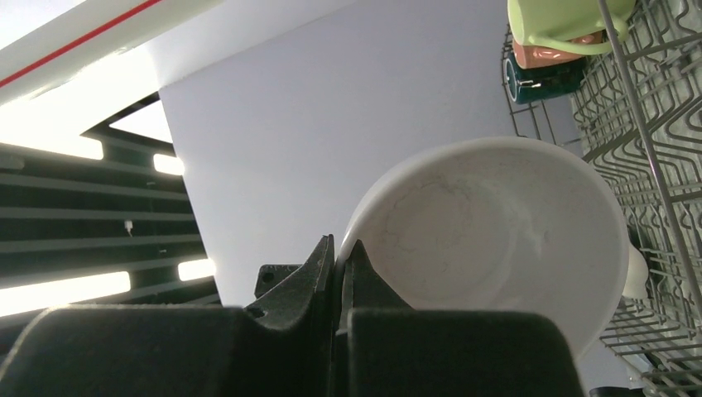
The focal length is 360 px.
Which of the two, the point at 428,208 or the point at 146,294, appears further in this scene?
the point at 146,294

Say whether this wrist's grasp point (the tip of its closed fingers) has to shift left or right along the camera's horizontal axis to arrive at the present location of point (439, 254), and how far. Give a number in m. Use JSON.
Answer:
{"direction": "right", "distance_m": 0.045}

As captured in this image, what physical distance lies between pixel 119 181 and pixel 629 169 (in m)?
2.339

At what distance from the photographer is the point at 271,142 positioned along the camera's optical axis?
2.728 ft

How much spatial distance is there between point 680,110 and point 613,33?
14.3 cm

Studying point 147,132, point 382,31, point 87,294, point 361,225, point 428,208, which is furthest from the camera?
point 87,294

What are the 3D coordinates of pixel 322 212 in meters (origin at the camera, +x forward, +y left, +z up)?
(0.805, 0.079, -0.034)

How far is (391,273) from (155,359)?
143 millimetres

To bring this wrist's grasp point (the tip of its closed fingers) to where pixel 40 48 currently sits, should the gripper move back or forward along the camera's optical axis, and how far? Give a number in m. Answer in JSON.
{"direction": "forward", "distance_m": 0.018}

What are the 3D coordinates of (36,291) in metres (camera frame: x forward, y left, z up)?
(1.555, 1.404, -0.415)

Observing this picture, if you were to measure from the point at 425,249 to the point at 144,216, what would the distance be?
238.1 centimetres

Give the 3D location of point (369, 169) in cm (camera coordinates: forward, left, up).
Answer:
(77.4, -2.6, 6.0)

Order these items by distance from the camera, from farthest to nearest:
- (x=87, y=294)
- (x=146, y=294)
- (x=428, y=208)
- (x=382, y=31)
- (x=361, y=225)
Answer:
(x=146, y=294), (x=87, y=294), (x=382, y=31), (x=428, y=208), (x=361, y=225)

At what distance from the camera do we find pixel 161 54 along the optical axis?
0.758m

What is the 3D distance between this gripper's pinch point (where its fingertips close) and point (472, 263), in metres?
0.065

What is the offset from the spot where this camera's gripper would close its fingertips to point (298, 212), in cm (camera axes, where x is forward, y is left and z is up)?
(67.1, 12.9, -1.6)

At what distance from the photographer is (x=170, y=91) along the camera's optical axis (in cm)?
89.7

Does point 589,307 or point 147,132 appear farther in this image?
point 147,132

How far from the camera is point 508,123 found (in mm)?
700

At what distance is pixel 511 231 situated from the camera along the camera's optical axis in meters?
0.161

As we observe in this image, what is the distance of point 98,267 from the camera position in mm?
1824

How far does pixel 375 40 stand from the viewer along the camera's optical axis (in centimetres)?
76.3

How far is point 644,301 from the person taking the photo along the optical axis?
20.05 inches

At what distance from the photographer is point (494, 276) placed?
169mm

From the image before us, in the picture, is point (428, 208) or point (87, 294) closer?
point (428, 208)

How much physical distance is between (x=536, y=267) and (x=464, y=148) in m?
0.073

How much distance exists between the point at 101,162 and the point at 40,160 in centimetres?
29.5
